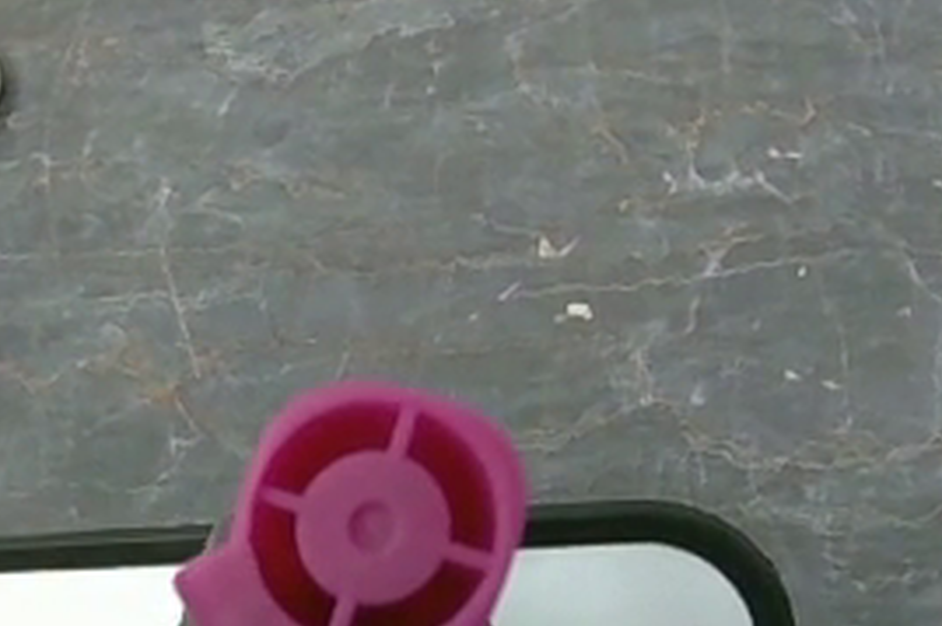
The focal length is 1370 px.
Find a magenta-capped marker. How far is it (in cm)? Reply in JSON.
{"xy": [365, 554], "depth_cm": 8.3}
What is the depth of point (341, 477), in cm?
8.2
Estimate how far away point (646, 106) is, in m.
0.43
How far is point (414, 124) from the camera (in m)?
0.46
